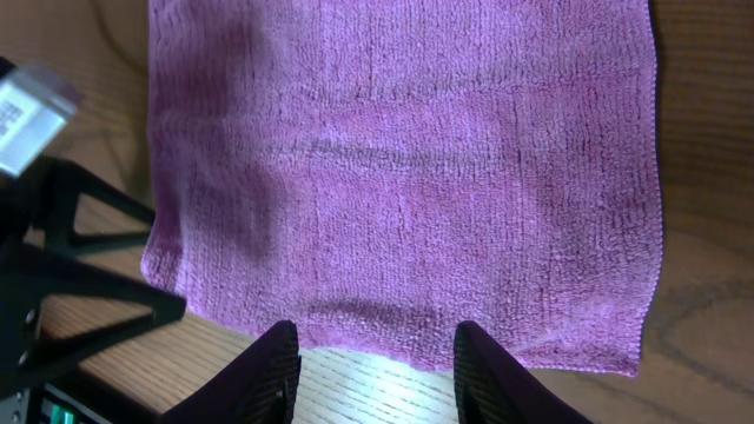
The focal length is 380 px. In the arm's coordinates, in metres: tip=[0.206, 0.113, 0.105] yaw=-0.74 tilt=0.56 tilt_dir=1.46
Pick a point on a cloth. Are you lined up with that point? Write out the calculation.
Cloth: pixel (407, 186)
Going straight down, the gripper lands at: (450, 278)
Gap right in the image ≈ -0.024 m
Gap up in the image ≈ 0.050 m
Image right, in the arm's axes = (cos(yaw), sin(yaw)) = (cos(-0.74), sin(-0.74)) = (0.738, -0.674)
Image up, in the arm's axes = (-sin(yaw), cos(yaw)) = (0.674, 0.738)
Move = gap right * image right + gap up * image up = -0.024 * (0.738, -0.674) + 0.050 * (0.674, 0.738) = (0.016, 0.053) m
Goal = tip + move = (0.206, 0.113) + (0.016, 0.053) = (0.222, 0.166) m
Distance to move = sqrt(0.016^2 + 0.053^2) = 0.055 m
Lined up (within 0.02 m)? 0.055 >= 0.02, so no
